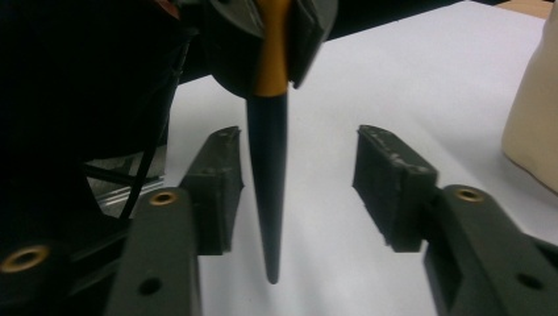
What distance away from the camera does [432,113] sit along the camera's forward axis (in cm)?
27.6

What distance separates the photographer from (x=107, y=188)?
1324 millimetres

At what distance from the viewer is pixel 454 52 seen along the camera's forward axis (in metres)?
0.35

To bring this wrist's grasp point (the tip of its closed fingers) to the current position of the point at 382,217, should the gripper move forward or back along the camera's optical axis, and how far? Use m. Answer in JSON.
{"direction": "back", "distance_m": 0.024}

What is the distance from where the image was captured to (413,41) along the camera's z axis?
39.3cm

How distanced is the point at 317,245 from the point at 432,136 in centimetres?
14.6

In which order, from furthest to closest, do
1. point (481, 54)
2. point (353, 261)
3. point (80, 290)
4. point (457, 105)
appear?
point (481, 54), point (457, 105), point (353, 261), point (80, 290)

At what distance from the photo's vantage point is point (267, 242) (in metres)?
0.12

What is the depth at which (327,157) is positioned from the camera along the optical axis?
26.2 centimetres

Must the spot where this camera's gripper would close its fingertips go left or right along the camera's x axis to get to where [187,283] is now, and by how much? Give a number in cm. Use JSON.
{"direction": "left", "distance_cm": 2.5}

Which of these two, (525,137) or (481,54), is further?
(481,54)

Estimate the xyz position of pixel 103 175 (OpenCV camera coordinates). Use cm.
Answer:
(-78.9, 8.1, 128.2)

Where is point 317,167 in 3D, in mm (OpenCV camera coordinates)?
(35, 9, 254)

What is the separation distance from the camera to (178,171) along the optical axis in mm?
292

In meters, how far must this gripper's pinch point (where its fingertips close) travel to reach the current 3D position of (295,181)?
0.14

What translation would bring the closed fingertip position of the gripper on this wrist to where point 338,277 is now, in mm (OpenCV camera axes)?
(29, 68, 67)

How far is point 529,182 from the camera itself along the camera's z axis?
0.20m

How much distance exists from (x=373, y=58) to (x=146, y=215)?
381 mm

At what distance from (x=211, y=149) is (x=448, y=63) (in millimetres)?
347

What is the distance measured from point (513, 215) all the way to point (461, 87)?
0.16 meters

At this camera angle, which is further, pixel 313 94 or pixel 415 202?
pixel 313 94

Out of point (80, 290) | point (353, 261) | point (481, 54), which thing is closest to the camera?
point (80, 290)

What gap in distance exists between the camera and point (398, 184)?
0.253 ft

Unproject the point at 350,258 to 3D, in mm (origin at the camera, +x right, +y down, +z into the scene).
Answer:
(47, 66, 186)

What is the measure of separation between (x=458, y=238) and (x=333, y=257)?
13.7 centimetres

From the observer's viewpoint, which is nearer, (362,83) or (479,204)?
(479,204)
